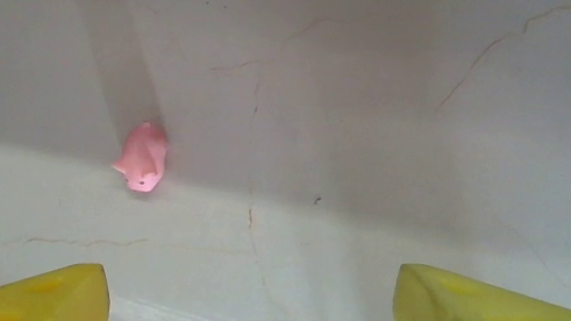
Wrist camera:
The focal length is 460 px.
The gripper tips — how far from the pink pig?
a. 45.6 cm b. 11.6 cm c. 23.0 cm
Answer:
c
